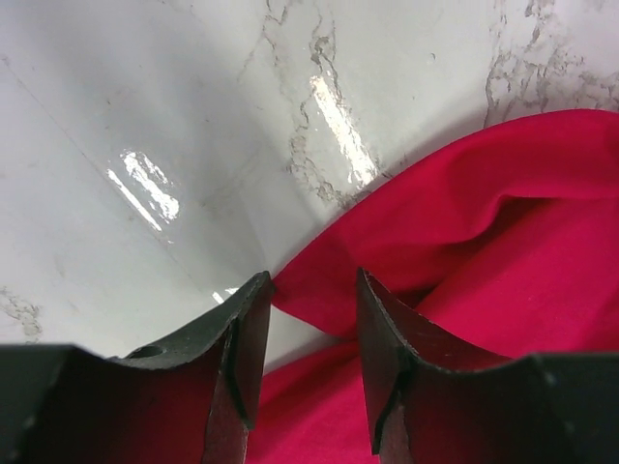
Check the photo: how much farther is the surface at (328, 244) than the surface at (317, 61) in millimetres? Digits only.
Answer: 23
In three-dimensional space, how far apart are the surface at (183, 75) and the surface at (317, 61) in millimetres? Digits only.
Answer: 44
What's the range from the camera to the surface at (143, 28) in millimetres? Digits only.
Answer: 112
